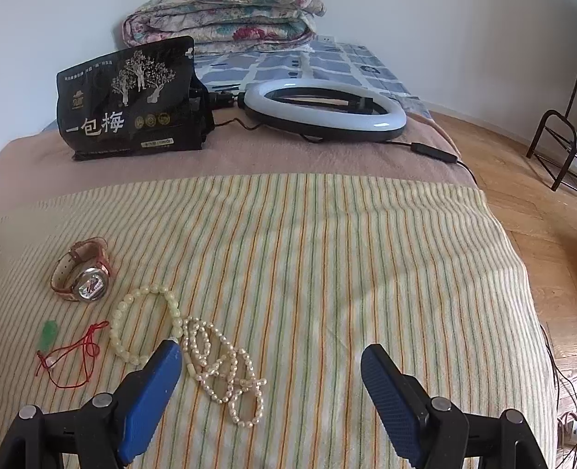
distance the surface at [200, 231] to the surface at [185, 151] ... 16 cm
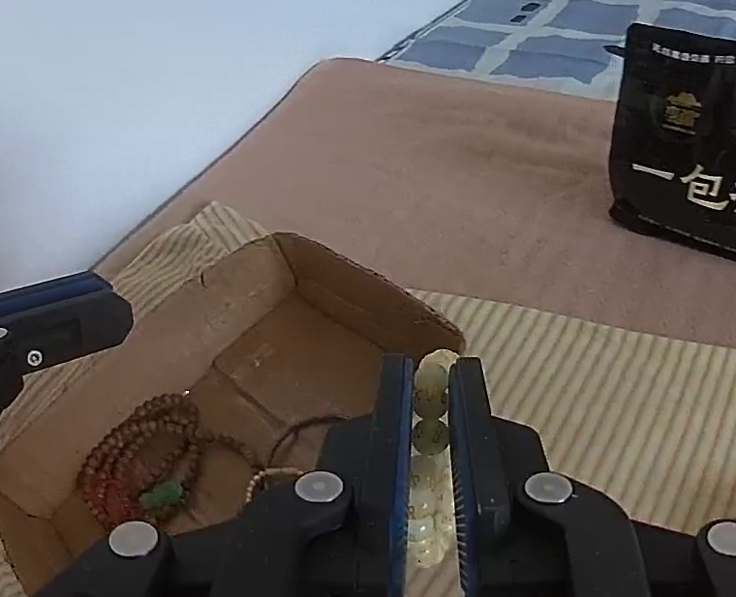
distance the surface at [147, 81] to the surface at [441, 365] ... 49 cm
